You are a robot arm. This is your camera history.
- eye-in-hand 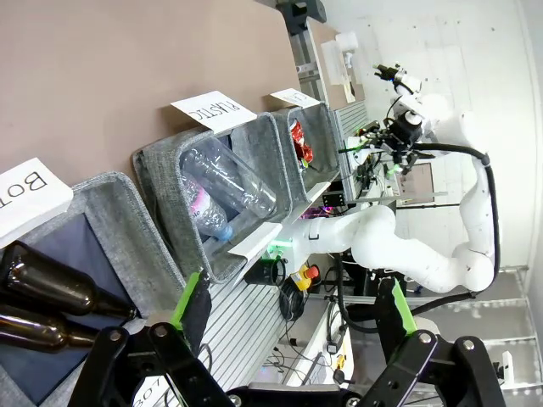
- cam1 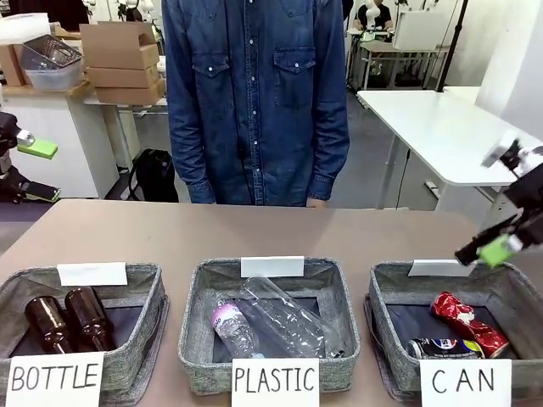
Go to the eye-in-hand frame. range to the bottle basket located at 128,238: 37 cm
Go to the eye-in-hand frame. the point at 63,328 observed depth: 28 cm
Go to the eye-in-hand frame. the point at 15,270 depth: 23 cm
